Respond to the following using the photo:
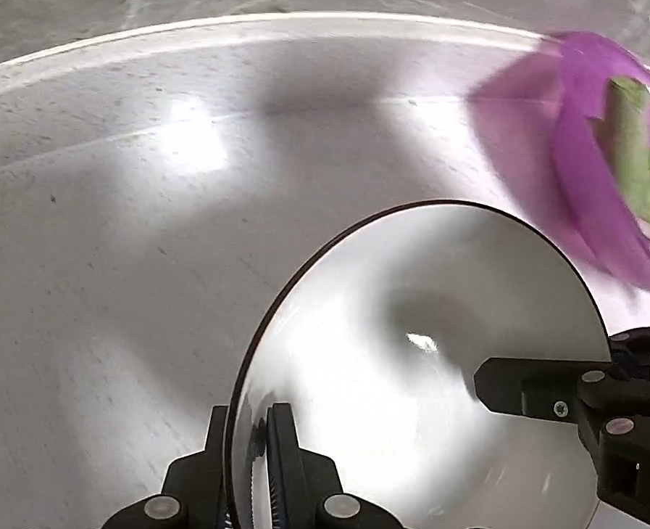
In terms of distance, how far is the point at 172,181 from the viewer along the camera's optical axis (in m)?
0.249

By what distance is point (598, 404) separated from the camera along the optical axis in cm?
11.0

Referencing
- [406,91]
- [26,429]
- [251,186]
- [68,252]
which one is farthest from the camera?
[406,91]

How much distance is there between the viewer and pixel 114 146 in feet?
0.806

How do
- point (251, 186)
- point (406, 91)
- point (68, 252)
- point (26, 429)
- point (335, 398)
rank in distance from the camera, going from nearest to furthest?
point (335, 398), point (26, 429), point (68, 252), point (251, 186), point (406, 91)

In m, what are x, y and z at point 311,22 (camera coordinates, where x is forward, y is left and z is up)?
(0.238, 0.003, 0.143)

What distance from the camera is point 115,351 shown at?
0.201m

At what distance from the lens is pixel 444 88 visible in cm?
33.4

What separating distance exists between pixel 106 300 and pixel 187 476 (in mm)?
154

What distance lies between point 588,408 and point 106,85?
0.254 meters

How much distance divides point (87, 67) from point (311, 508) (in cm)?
21.8

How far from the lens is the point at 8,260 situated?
0.200m

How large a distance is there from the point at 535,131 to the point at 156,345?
36.3 centimetres

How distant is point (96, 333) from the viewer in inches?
7.94

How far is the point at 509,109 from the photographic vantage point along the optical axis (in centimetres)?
36.9

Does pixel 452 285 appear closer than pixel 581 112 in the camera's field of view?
Yes

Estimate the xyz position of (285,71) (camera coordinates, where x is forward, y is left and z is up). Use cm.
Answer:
(25.4, 2.0, 11.7)

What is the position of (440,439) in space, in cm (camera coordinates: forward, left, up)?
(15.7, -4.5, -6.4)

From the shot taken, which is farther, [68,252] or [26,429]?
[68,252]

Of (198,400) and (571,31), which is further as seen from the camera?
(571,31)

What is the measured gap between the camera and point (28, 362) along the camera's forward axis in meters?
0.186

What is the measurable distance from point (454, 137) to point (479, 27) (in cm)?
9.2

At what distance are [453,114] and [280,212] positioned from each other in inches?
7.14
